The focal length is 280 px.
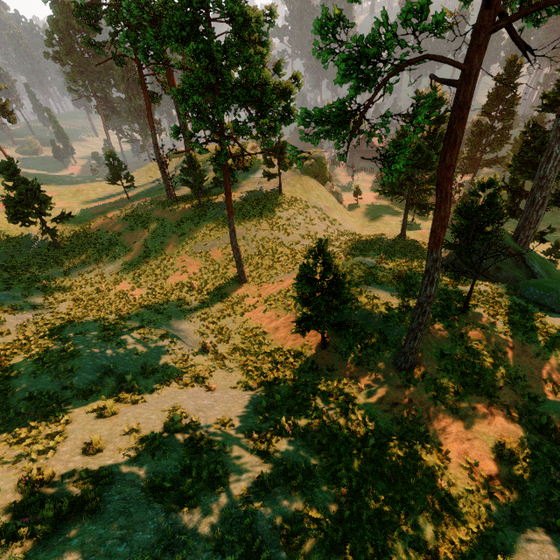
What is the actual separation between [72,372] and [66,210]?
1300 inches

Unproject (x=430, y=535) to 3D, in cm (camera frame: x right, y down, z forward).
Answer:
(398, 675, 739)

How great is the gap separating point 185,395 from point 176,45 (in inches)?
606

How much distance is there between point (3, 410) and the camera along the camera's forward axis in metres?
10.0

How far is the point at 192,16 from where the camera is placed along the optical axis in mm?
12125

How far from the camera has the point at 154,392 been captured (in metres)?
12.3

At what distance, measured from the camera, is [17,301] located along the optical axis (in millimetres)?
19141

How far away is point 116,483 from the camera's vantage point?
284 inches

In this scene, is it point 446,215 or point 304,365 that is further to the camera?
point 304,365

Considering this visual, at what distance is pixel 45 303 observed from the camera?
65.0 ft

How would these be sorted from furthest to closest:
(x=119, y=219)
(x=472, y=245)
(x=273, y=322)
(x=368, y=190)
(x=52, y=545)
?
(x=368, y=190) → (x=119, y=219) → (x=472, y=245) → (x=273, y=322) → (x=52, y=545)

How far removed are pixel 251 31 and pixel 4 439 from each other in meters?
20.0

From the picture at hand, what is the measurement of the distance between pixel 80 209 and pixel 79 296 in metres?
20.8

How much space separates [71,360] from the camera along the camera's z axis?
504 inches

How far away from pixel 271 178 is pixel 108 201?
77.8 ft

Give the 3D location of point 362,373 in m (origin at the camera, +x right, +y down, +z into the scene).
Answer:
(3.77, 4.25, 12.76)

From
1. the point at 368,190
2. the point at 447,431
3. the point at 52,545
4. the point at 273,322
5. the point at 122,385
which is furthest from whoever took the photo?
the point at 368,190

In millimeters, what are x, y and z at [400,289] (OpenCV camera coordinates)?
(7661, 585, 17828)

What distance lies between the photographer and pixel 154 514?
6.49 meters

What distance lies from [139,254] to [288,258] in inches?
579

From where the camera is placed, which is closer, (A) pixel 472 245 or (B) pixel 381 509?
(B) pixel 381 509

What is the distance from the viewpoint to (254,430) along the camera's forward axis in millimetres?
10062

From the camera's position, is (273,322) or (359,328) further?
(273,322)
